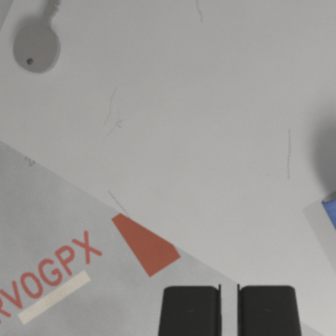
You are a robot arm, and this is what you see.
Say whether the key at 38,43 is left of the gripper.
Yes.
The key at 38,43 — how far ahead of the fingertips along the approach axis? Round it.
18 cm.
